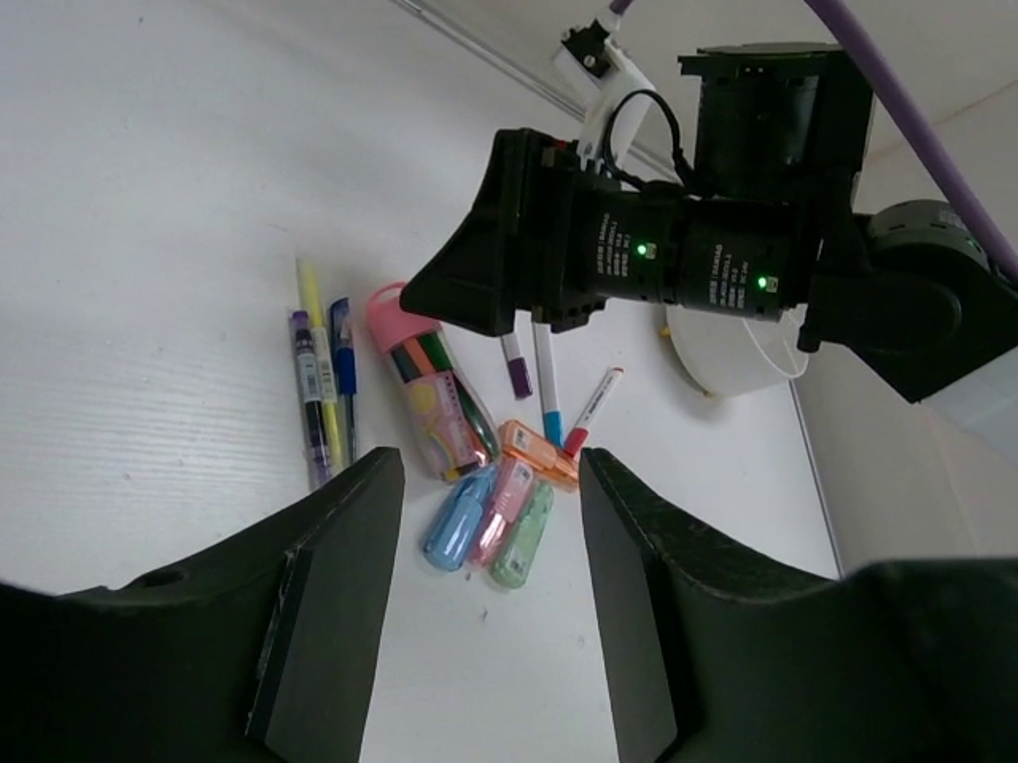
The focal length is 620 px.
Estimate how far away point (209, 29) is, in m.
0.404
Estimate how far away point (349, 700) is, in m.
0.101
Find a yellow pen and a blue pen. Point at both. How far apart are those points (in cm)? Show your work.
Yellow pen: pixel (306, 271), depth ≈ 39.1 cm
Blue pen: pixel (450, 536), depth ≈ 39.0 cm
Offset across the image ≈ 19.0 cm
Depth offset = 39.1 − 39.0 = 0.1 cm
Total distance = √(offset across the image² + depth offset²) = √(19.0² + 0.1²) = 19.0 cm
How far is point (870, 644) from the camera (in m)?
0.035
